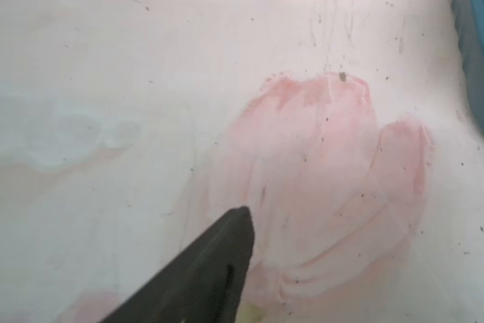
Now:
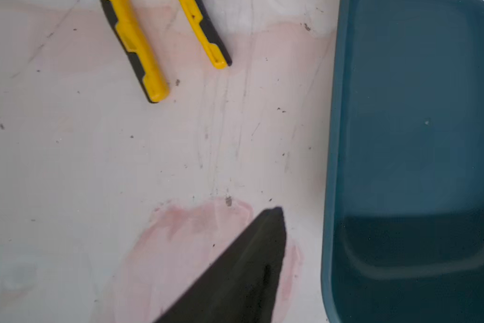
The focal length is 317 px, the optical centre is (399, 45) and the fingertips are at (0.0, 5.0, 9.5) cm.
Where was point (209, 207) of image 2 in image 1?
[322, 80]
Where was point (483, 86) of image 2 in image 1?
out of view
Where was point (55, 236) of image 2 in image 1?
[168, 98]
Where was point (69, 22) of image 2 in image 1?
out of view
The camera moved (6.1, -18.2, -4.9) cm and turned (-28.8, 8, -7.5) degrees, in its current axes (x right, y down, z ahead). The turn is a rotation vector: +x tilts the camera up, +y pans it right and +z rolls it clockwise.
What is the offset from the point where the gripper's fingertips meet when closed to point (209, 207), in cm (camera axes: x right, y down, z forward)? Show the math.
In image 1: (322, 80)
Lens distortion: small
With the camera's turn undone = (322, 80) rotated by (28.8, -8, 7.5) degrees = (270, -104)
Parallax in y = -104 - 207 = -311 px
Pixels from centre = -104 - 45 = -149 px
Depth = (focal length * move down - pixels from centre * move ahead) / parallax = (317 * (-18.2) - (-149) * (-4.9)) / (-311) = (-5769.4 - 730.1) / (-311) = -6499.5 / (-311) = 20.9 cm
Right of the camera: about -12.6 cm
Down from the camera: about 9.9 cm
Offset = (right, down, depth) - fingertips = (-12.6, 9.9, 20.9) - (0.0, 5.0, 9.5) = (-12.6, 4.9, 11.4) cm
Between the fingers? no
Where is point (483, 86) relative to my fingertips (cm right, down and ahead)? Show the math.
In image 1: out of view, so can't triangulate
Depth: about 27.7 cm
Right of the camera: about 7.4 cm
Down from the camera: about 3.3 cm
Offset = (right, down, depth) - fingertips = (7.4, 3.3, 27.7) - (0.0, 5.0, 9.5) = (7.4, -1.7, 18.2) cm
Between the fingers? no
